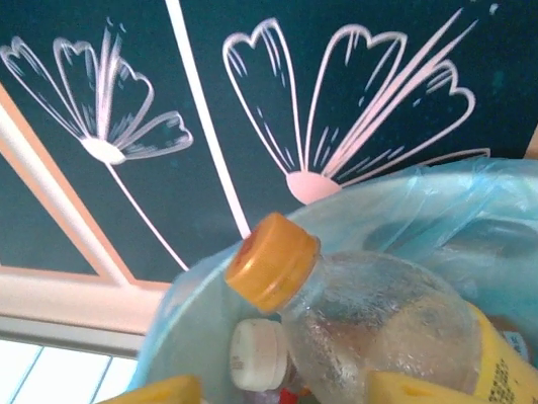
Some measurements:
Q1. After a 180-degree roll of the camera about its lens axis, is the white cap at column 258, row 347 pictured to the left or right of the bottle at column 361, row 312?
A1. right

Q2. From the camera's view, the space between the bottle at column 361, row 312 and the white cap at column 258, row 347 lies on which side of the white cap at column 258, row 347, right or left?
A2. right

